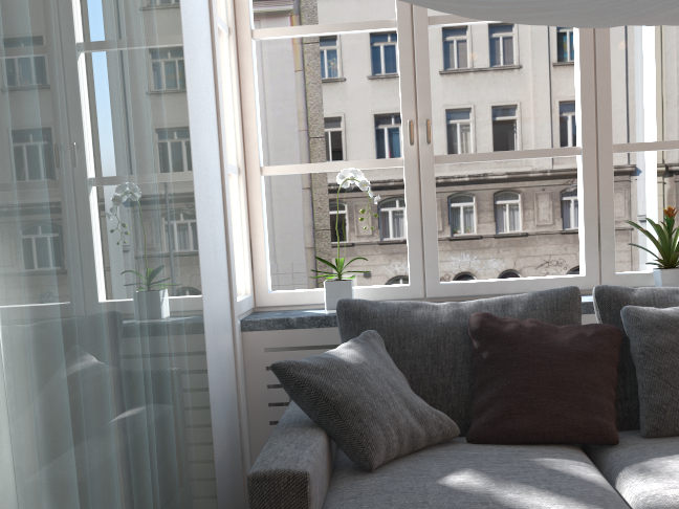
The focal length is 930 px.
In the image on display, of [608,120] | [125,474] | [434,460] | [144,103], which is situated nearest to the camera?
[125,474]

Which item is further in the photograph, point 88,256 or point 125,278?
point 125,278

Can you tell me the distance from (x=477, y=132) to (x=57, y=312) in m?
58.0

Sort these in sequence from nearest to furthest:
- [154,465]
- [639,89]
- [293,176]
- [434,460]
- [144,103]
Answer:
[154,465] → [144,103] → [434,460] → [639,89] → [293,176]

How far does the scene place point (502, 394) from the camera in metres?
2.84

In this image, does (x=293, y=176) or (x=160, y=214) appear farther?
(x=293, y=176)

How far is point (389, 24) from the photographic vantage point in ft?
12.1

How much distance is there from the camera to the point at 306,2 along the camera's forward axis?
60.2 meters

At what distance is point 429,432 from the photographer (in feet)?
9.05

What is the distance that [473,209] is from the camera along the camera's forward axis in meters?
58.6

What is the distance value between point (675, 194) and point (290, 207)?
23789mm

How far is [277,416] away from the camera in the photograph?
3.43 metres

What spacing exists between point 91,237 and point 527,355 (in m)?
1.55

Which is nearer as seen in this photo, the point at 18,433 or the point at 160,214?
the point at 18,433

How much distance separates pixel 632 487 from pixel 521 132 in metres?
56.5

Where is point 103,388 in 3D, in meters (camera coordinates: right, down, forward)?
(-0.47, 0.26, 1.82)

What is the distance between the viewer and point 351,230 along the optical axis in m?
61.3

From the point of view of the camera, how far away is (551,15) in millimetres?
1558

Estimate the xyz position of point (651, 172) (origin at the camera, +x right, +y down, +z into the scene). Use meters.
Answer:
(8.94, -2.34, 26.94)

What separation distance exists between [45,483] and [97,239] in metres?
0.55

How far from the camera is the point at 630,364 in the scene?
2981 mm

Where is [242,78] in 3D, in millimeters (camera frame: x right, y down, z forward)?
(-381, -690, 3718)

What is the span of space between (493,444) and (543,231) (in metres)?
55.4
